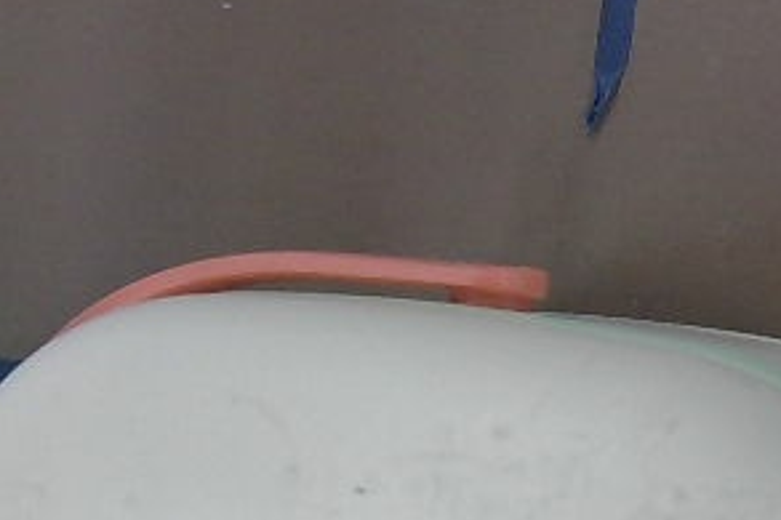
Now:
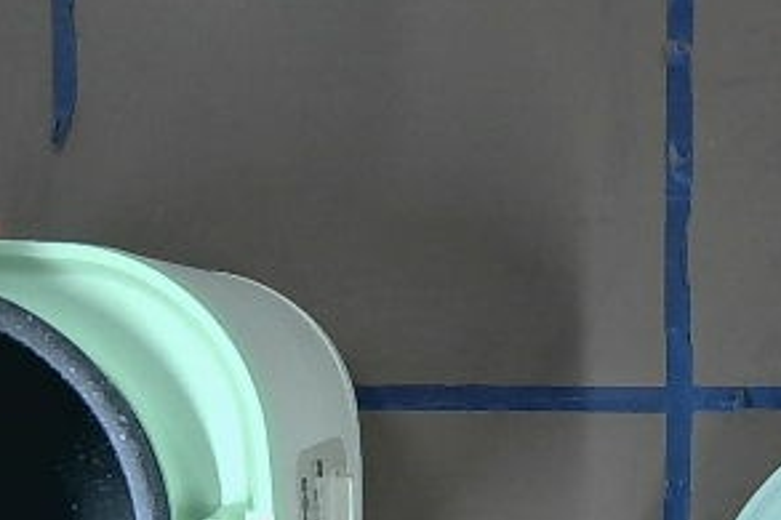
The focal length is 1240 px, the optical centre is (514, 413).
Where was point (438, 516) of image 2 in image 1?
out of view
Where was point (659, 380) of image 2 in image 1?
out of view
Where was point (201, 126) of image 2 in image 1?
out of view
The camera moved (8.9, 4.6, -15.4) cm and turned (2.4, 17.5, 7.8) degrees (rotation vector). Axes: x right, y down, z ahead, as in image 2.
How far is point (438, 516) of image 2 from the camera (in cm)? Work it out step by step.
In image 1: out of view, so can't triangulate
Depth by eye ≈ 49.5 cm
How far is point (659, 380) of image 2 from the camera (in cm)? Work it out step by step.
In image 1: out of view, so can't triangulate
Depth by eye ≈ 48.2 cm
